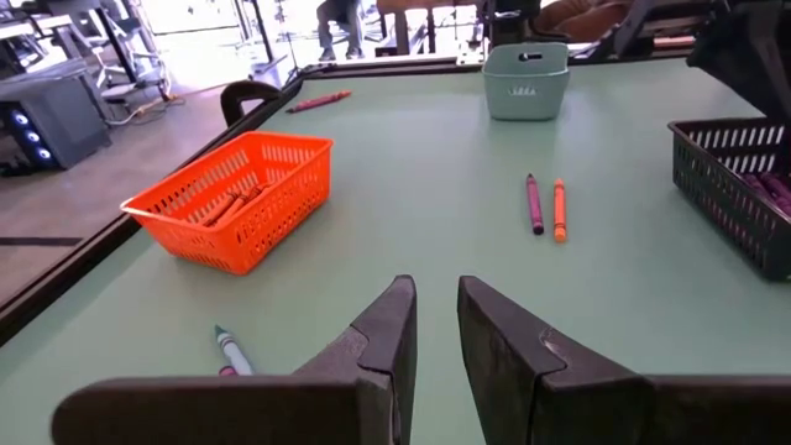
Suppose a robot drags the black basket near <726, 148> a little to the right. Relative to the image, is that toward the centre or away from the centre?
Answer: Away from the centre.
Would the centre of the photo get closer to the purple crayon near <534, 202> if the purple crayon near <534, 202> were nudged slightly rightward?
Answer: No.
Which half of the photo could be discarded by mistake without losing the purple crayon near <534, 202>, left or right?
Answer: Left.
